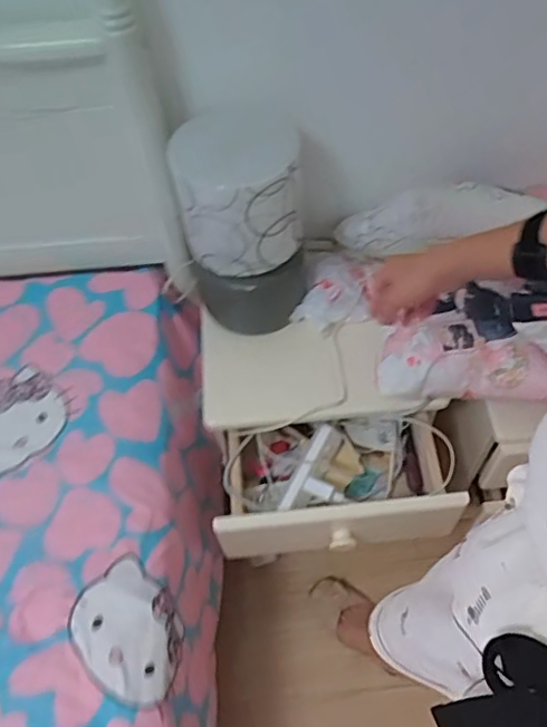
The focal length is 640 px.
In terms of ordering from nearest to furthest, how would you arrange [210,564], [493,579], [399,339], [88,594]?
[493,579]
[88,594]
[399,339]
[210,564]

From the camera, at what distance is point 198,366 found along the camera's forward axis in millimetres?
1275

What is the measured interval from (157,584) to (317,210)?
0.777 m

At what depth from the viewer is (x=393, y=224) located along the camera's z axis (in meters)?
1.113

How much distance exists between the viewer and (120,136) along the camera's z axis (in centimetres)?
114.9

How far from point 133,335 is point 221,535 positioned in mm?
407

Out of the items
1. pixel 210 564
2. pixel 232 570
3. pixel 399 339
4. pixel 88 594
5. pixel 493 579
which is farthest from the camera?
pixel 232 570

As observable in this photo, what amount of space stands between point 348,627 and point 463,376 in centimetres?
61.8

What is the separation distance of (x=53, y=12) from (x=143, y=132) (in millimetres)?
298

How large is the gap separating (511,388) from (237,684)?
0.804m

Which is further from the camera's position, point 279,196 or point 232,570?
point 232,570

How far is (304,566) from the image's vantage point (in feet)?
4.588

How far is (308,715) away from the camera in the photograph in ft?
4.133

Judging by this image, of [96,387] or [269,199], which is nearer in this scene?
[269,199]

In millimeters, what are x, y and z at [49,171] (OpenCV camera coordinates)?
(-417, -359, 1203)

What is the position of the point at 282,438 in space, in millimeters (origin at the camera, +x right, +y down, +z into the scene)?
(19, 147, 1238)

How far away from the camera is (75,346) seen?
1144 mm

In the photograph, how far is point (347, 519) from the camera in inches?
41.18

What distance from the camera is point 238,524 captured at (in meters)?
1.037

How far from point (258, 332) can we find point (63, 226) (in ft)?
1.734

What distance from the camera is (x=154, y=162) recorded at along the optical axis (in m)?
1.287

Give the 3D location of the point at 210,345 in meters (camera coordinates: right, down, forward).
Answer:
(-0.118, -0.034, 1.193)

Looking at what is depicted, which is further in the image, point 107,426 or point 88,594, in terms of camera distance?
point 107,426
